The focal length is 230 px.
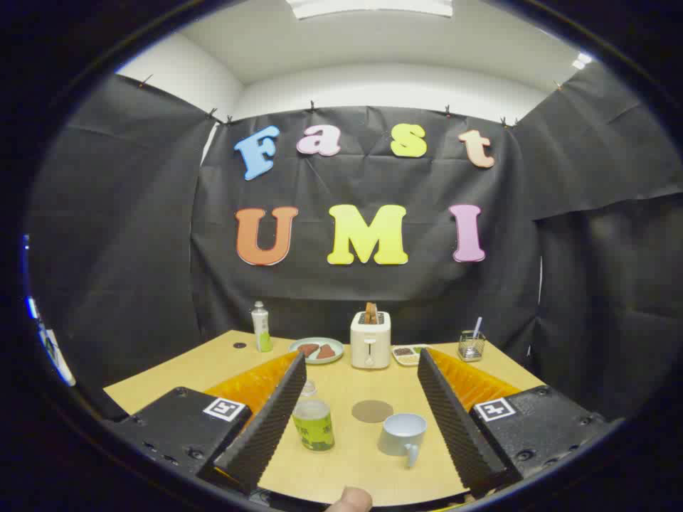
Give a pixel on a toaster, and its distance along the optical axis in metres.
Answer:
(371, 339), 0.629 metres

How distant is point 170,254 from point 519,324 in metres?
1.725

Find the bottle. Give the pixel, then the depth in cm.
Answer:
(312, 419), 23.5 cm

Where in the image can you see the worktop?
(353, 469)

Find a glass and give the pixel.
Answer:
[471, 345]

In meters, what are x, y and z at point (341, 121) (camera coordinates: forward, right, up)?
(1.021, -0.019, 0.826)

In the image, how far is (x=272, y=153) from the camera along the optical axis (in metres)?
1.032

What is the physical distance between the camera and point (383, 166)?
0.985m

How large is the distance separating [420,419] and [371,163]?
1088mm

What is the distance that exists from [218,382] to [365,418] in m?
0.397

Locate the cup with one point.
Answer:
[403, 434]

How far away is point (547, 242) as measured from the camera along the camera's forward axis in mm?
769

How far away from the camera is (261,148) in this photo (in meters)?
1.036

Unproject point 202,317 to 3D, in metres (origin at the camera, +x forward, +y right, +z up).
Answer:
(0.944, -0.697, -0.341)

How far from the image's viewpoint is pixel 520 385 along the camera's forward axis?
13.96 inches

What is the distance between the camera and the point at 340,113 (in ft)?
3.342

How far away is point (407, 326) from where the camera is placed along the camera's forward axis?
0.907 metres

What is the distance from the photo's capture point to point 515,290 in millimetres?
850

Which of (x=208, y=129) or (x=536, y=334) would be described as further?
(x=208, y=129)

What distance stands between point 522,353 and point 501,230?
2.535 ft

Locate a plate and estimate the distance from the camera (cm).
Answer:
(321,355), 69.9 cm

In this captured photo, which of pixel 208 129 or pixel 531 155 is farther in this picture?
pixel 208 129
